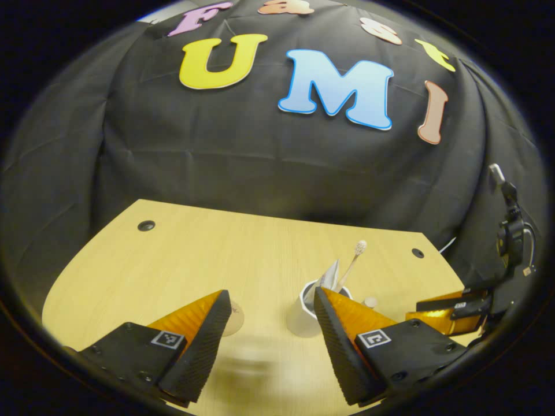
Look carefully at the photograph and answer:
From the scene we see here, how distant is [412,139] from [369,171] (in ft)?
0.872

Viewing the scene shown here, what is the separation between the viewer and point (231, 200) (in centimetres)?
72.8

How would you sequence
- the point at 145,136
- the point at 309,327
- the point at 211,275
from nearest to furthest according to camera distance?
the point at 309,327
the point at 211,275
the point at 145,136

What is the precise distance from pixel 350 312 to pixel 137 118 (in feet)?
3.304

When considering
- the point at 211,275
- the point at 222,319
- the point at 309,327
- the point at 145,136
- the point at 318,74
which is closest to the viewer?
the point at 222,319

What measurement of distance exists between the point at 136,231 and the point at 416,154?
1.064 m

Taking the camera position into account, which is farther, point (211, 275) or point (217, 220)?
point (217, 220)

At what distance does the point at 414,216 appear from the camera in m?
0.709

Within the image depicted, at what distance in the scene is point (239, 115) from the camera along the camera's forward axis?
0.584 metres

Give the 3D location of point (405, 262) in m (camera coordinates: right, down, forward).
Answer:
(0.429, 0.205, 0.477)

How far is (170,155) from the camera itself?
0.654 m

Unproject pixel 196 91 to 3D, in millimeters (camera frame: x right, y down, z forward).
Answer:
(-320, -534, 535)

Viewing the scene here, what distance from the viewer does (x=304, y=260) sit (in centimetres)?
47.2

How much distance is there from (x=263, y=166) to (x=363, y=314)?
632mm

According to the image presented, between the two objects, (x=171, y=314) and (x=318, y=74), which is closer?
(x=171, y=314)

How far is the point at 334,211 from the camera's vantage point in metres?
0.722

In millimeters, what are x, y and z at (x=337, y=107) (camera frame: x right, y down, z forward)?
(216, -405, 531)

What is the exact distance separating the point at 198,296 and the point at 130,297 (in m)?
0.154

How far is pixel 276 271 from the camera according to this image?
1.381 ft

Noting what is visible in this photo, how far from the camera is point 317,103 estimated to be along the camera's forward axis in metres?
0.541

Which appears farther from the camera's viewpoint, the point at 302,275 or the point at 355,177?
the point at 355,177

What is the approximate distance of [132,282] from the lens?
27.3 cm

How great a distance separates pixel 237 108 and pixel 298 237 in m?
0.560
